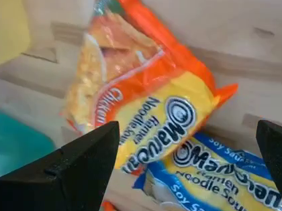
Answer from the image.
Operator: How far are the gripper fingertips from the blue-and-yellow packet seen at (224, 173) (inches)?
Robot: 3.1
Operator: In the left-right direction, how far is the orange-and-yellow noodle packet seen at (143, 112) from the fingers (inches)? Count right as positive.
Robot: -1.2
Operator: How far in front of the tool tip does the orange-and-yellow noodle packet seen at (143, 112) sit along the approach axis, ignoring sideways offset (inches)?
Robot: 1.6
